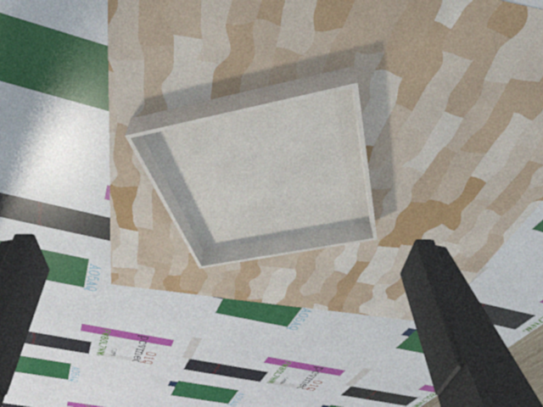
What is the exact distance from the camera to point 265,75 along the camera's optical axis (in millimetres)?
398

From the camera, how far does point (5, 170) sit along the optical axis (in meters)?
0.464

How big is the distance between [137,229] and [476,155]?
36.3 cm

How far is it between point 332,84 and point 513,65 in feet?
0.499

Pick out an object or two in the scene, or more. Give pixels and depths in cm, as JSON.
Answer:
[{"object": "tray", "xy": [262, 170], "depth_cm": 46.7}]

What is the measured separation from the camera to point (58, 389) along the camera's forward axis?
0.818 m

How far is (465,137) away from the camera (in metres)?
0.451

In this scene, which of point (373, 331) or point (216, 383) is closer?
point (373, 331)

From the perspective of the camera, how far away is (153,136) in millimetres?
435

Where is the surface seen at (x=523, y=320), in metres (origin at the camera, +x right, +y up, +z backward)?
(0.353, -0.165, -0.681)

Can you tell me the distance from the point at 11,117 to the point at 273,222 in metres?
0.278

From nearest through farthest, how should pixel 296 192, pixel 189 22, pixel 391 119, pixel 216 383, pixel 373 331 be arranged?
pixel 189 22 < pixel 391 119 < pixel 296 192 < pixel 373 331 < pixel 216 383

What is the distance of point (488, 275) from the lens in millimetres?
604

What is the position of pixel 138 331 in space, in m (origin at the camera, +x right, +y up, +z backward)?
(-0.195, -0.189, -0.686)

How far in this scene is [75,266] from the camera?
57.5cm

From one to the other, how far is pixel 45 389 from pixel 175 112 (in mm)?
656

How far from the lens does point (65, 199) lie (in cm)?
49.4

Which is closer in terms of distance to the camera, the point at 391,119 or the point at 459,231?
the point at 391,119
